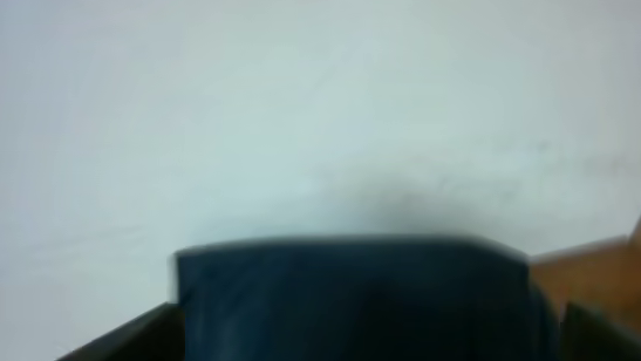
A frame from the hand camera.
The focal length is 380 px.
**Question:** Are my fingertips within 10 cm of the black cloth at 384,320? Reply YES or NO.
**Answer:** NO

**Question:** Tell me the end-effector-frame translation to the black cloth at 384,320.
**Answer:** 1.1 cm to the right; 14.2 cm down; 15.7 cm forward

